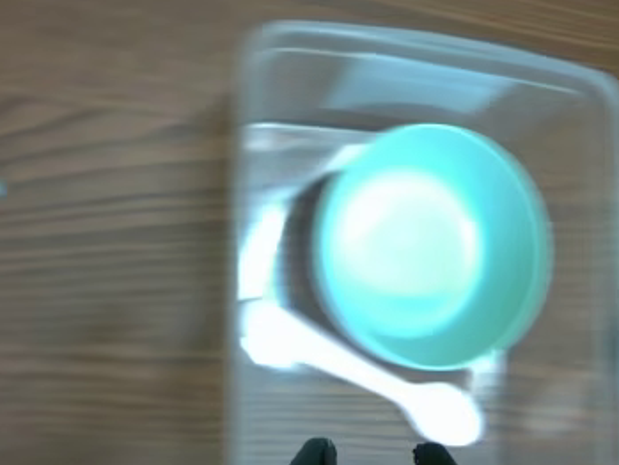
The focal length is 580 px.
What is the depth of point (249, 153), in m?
0.315
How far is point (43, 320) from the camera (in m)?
0.276
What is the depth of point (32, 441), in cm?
27.1
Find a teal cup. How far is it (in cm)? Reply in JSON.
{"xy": [433, 240], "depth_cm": 32.4}
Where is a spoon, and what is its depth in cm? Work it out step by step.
Position in the image: (440, 409)
Edge pixels: (244, 321), (481, 430)
Span in the image = √((481 − 244)² + (430 − 321)²) = 261 px
True span ≈ 15.8 cm
Depth = focal length × true span ÷ span in the image = 580 × 15.8 ÷ 261 = 35.1 cm
